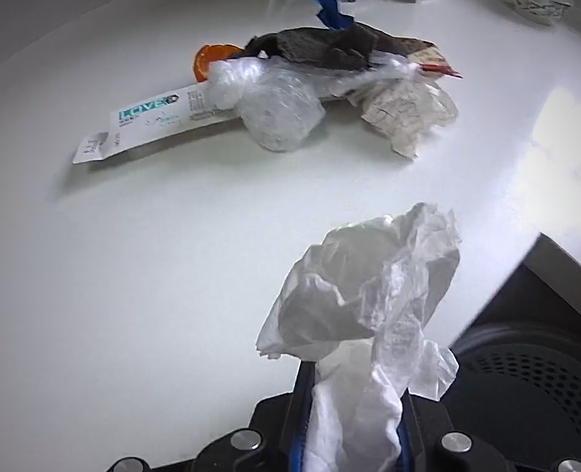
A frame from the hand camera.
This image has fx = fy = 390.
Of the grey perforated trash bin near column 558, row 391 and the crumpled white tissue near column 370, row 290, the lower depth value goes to the crumpled white tissue.
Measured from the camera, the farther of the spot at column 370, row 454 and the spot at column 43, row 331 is the spot at column 43, row 331.
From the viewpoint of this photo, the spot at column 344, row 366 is 9.0 centimetres away.
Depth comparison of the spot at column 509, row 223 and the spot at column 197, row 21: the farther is the spot at column 197, row 21.
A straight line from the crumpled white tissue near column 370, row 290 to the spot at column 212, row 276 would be 13.5 centimetres long.
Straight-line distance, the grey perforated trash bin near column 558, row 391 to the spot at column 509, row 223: 19.3 centimetres.
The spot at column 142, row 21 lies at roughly 45.5 centimetres from the camera.
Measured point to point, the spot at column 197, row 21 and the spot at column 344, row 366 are 48.0 centimetres apart.
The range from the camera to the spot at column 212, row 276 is 21.2 centimetres.
